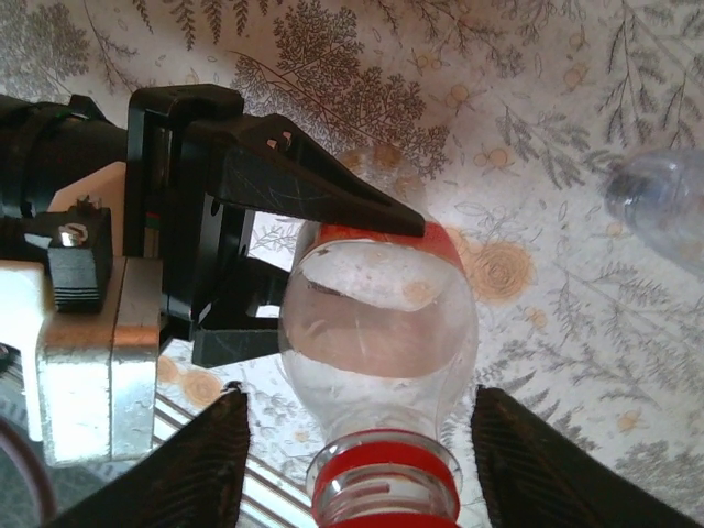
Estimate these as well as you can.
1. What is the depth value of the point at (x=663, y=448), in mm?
316 millimeters
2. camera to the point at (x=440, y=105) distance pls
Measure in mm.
272 millimeters
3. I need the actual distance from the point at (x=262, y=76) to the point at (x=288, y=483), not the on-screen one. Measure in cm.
34.0 centimeters
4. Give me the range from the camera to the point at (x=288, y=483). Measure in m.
0.388 meters
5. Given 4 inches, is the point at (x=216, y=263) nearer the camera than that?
no
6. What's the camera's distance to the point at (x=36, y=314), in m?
0.089 meters
